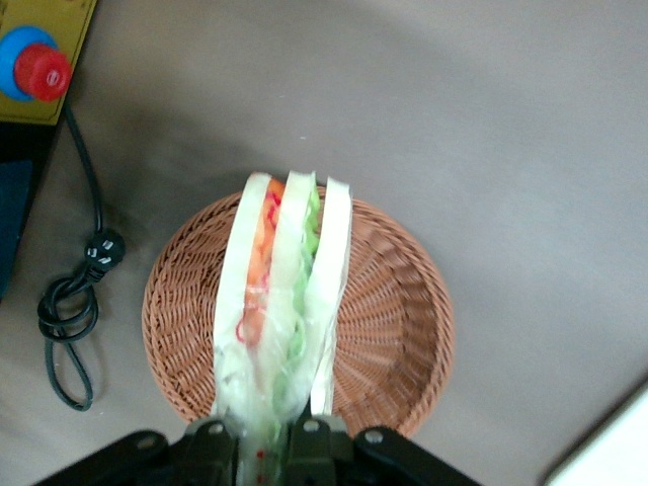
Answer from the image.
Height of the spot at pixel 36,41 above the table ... 0.08m
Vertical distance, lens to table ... 0.39m
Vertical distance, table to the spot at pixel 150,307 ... 0.06m
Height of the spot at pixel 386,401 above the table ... 0.03m
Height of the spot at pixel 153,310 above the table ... 0.06m
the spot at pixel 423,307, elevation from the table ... 0.04m
